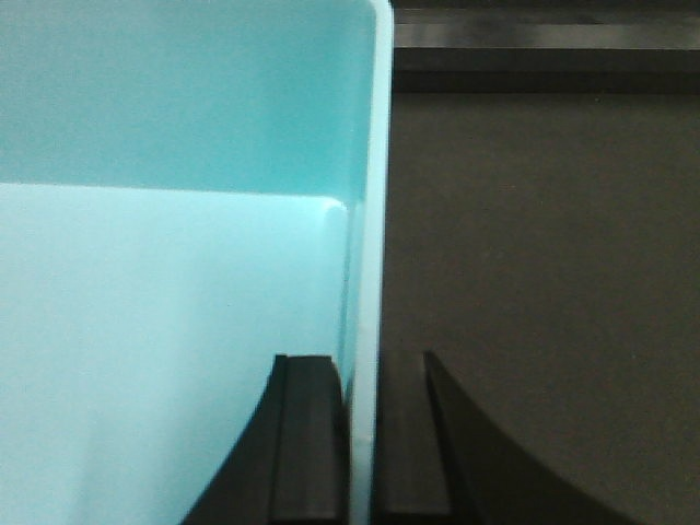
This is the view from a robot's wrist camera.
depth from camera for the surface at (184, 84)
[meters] Maybe 0.195 m.
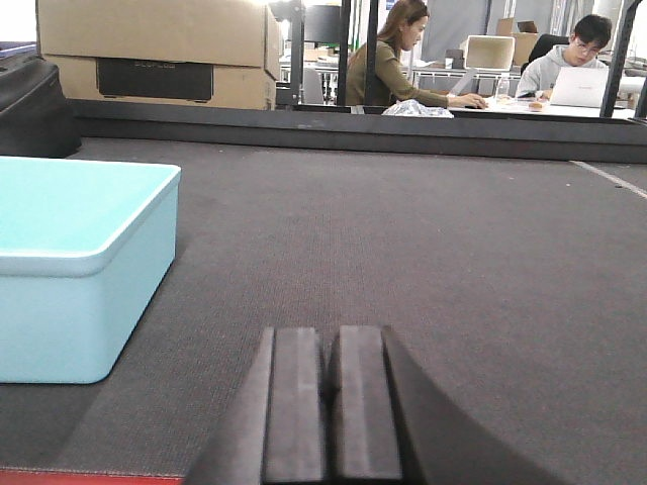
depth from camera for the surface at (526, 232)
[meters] Maybe 0.664 m.
